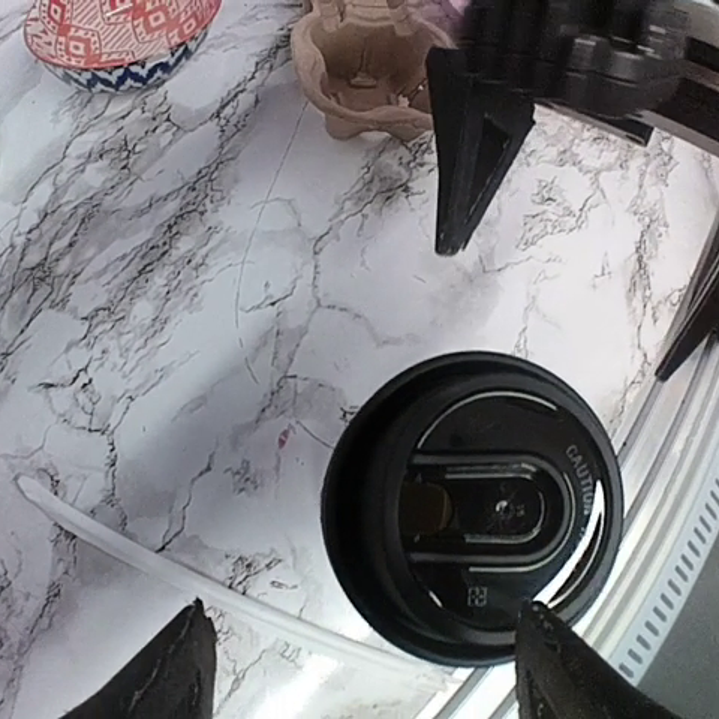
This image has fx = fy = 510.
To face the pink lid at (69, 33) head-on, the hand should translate 7.3 inches to the left and 7.2 inches up.
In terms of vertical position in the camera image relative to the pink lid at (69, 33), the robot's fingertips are further down.
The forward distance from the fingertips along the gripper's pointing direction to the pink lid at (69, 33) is 9.4 inches.
